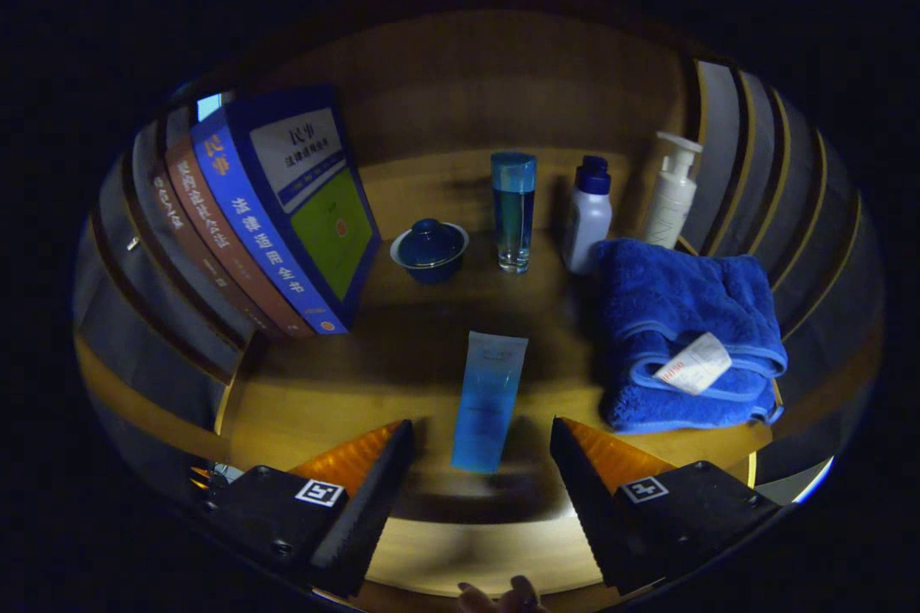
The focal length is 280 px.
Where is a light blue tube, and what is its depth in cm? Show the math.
Position in the image: (494, 361)
Edge pixels: (461, 399), (513, 406)
Apparent size = sqrt((513 - 461)^2 + (406 - 399)^2) = 52 px
Real size: about 3.7 cm
Distance = focal length * real size / apparent size = 280 * 3.7 / 52 = 19.9 cm
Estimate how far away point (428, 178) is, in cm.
27.5
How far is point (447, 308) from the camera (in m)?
0.258
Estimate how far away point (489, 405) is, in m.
0.185
